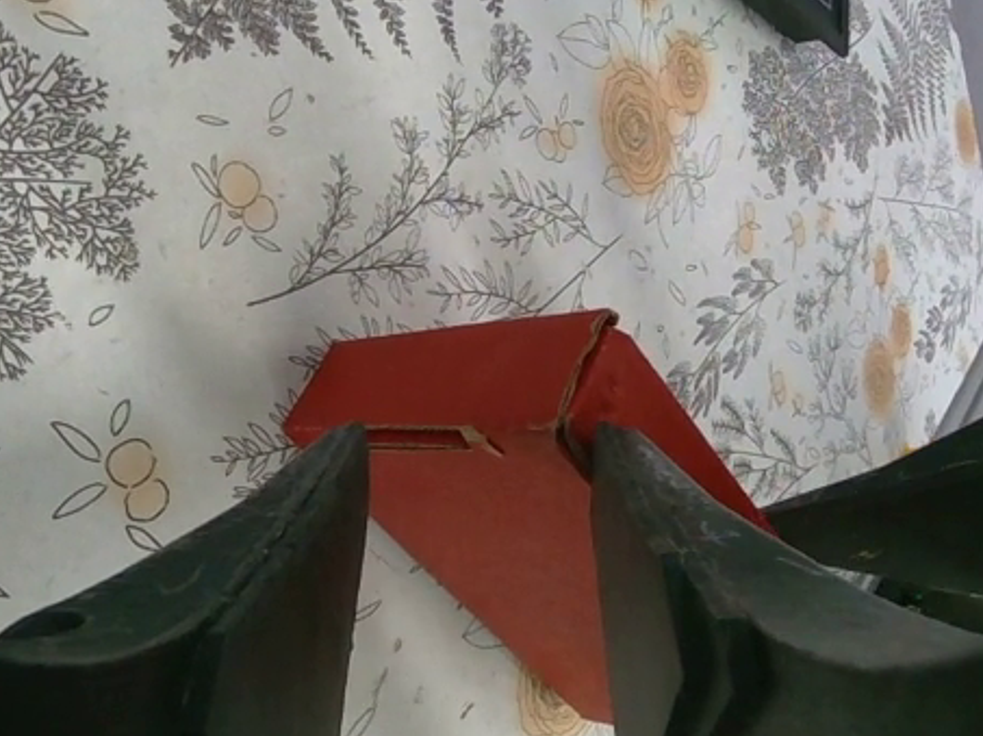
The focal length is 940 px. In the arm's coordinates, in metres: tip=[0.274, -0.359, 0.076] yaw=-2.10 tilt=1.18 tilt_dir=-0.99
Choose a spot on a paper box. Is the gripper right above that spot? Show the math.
Paper box: pixel (476, 398)
Where the gripper would land: (247, 443)
Error right in the picture ≈ 0.009 m
Error up in the picture ≈ 0.009 m
Picture right, in the arm's axes = (cos(yaw), sin(yaw)) = (cos(-2.10), sin(-2.10)) = (-0.505, -0.863)
Picture up, in the arm's axes = (-sin(yaw), cos(yaw)) = (0.863, -0.505)
Move = error right * picture right + error up * picture up = 0.009 * (-0.505, -0.863) + 0.009 * (0.863, -0.505) = (0.003, -0.012) m
New position = tip + move = (0.274, -0.359) + (0.003, -0.012) = (0.277, -0.371) m
Length of the move = sqrt(0.003^2 + (-0.012)^2) = 0.012 m
Lined up (within 0.02 m)? 0.012 < 0.02, so yes
